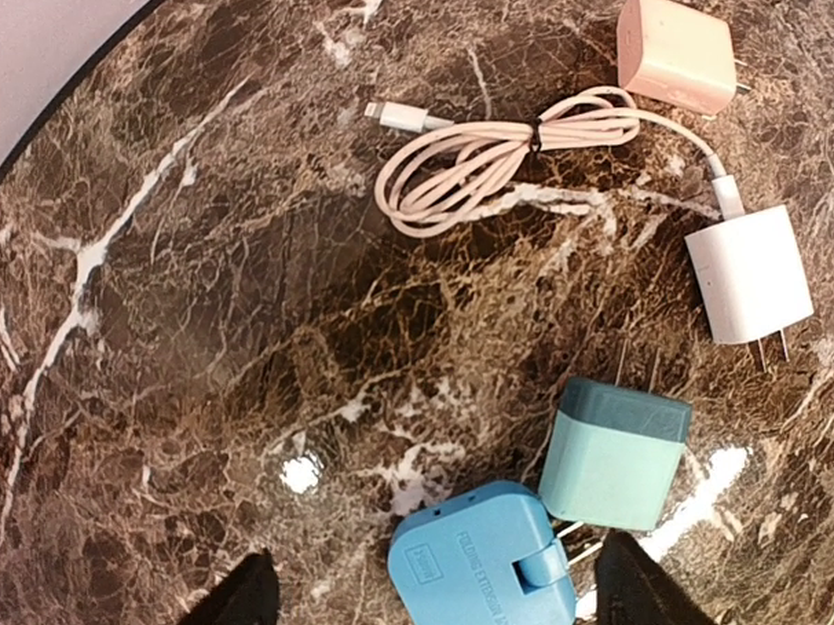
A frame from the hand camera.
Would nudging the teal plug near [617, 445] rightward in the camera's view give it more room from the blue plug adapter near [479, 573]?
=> yes
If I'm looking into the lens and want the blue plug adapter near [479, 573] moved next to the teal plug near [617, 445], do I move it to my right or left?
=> left
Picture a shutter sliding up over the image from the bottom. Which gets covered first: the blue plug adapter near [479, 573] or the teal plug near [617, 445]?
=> the blue plug adapter
